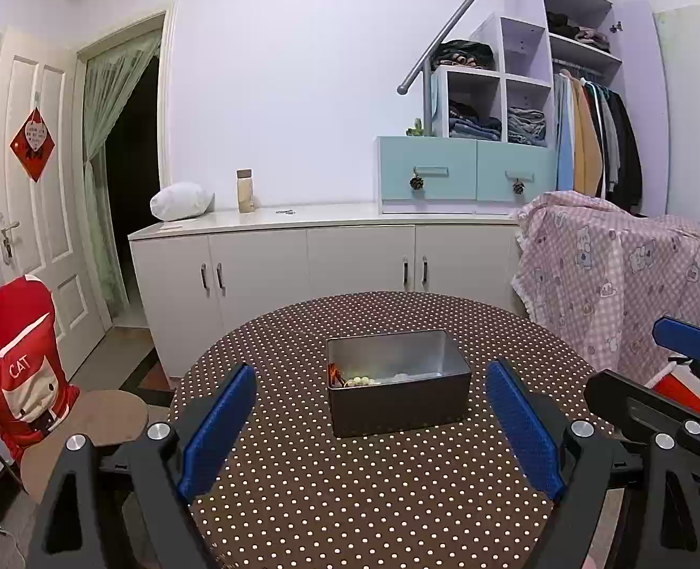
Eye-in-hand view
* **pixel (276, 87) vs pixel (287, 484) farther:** Pixel (276, 87)
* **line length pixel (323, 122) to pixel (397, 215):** 61.9 centimeters
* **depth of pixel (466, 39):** 117.2 centimeters
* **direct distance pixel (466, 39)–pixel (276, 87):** 94.6 centimeters
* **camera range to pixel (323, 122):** 137.7 centimeters
